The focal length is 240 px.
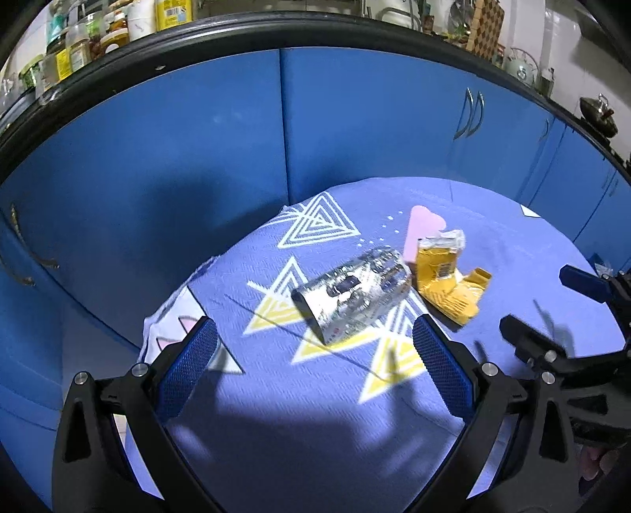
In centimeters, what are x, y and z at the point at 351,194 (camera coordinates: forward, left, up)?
(24.0, -3.8, 6.0)

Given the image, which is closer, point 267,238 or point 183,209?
point 267,238

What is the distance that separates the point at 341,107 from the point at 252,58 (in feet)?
0.408

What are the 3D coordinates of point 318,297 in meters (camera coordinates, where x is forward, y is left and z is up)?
(0.139, -0.002, -0.025)

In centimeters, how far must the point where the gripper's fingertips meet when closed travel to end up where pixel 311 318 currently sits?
2.5

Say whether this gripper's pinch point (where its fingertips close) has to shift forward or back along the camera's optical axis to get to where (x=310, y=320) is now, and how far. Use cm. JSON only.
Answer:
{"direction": "forward", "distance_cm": 2.3}

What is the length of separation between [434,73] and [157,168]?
1.287 feet

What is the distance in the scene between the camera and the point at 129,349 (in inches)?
14.15

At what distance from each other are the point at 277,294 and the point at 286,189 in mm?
183

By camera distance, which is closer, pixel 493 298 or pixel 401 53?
pixel 493 298

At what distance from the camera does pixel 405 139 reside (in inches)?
13.32

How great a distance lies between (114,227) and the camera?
0.210 meters

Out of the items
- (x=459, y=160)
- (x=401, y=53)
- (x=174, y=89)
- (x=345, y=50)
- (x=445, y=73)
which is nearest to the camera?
(x=174, y=89)

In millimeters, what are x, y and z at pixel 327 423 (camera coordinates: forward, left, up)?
(112, -7, -94)

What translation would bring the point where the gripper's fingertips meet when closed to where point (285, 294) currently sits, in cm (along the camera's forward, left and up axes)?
(3.4, 2.0, 0.6)

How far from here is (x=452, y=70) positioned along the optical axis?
264 millimetres

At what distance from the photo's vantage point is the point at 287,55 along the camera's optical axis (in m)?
0.182

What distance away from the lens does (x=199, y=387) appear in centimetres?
11.9

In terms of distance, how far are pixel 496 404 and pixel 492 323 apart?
0.135 metres

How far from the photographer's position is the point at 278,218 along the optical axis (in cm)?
21.2

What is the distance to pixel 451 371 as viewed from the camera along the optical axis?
7.1cm

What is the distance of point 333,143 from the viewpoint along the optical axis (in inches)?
11.40

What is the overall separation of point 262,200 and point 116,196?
0.599 ft

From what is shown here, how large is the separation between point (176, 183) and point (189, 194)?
2.2cm

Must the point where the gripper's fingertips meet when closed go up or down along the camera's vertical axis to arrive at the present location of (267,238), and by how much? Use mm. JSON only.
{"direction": "up", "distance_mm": 47}

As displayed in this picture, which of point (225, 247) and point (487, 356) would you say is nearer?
point (487, 356)

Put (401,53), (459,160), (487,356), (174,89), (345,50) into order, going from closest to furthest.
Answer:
(487,356) → (174,89) → (345,50) → (401,53) → (459,160)
